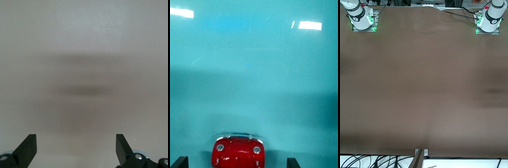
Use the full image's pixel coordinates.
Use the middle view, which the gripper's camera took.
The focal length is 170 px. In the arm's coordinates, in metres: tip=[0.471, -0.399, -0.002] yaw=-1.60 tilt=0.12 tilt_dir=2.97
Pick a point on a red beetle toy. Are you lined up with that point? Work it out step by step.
Red beetle toy: pixel (237, 166)
Spot straight below the gripper: (239, 161)
Error right in the picture ≈ 0.000 m
Error up in the picture ≈ 0.009 m (measured in the arm's xy plane; from this camera angle, the point appears below the landing spot)
Picture right, in the arm's axes = (cos(yaw), sin(yaw)) = (cos(-1.60), sin(-1.60)) = (-0.029, -1.000)
Picture up, in the arm's axes = (-sin(yaw), cos(yaw)) = (1.000, -0.029)
Move = error right * picture right + error up * picture up = 0.000 * (-0.029, -1.000) + 0.009 * (1.000, -0.029) = (0.009, 0.000) m
New position = tip + move = (0.471, -0.399) + (0.009, 0.000) = (0.480, -0.399) m
Length of the move = sqrt(0.009^2 + 0.000^2) = 0.009 m
Lined up (within 0.02 m)? 0.009 < 0.02, so yes
